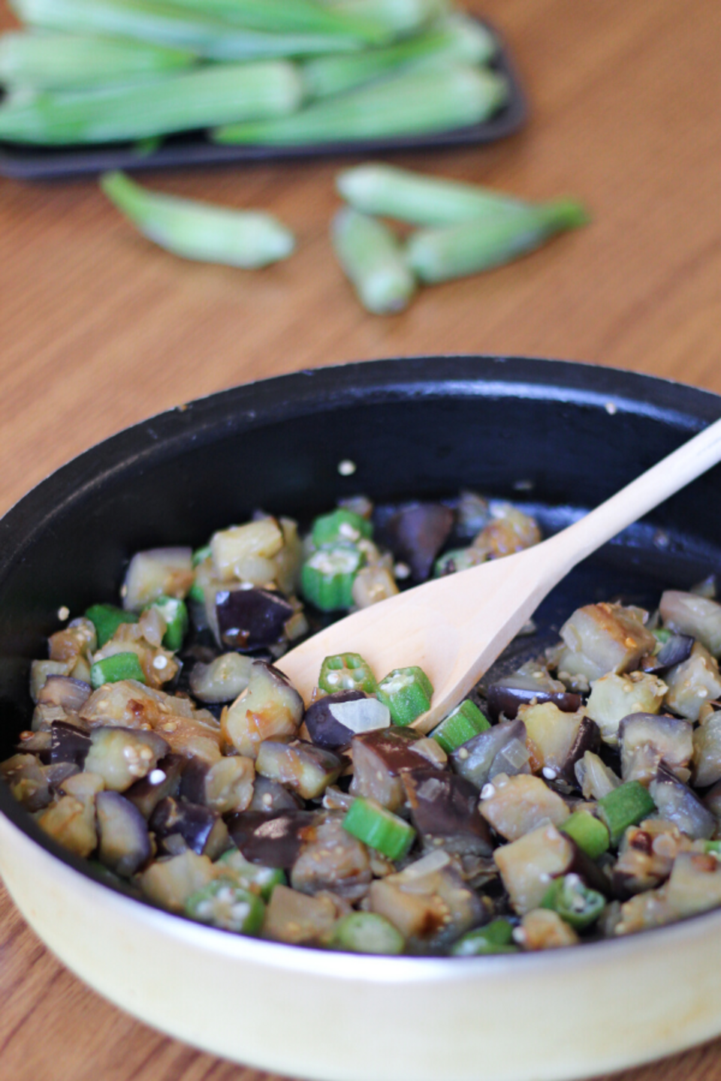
Operator: Do you think the browned eggplant piece at (544, 866) or the whole okra pod at (200, 226) is closer to the camera?
Robot: The browned eggplant piece.
Operator: Do you think the spot at pixel (83, 658) or the green okra at (385, 109) is closer to the camera?
Robot: The spot at pixel (83, 658).
Operator: Do you think the spot at pixel (704, 293) or the diced eggplant cube at (262, 710) is closer to the camera?
Robot: The diced eggplant cube at (262, 710).
Operator: Do you think the spot at pixel (307, 865) or the spot at pixel (393, 456) is closer to the camera?
Robot: The spot at pixel (307, 865).
Operator: How far off is the green okra at (385, 109) from the diced eggplant cube at (262, 710)?
Robot: 307 millimeters.
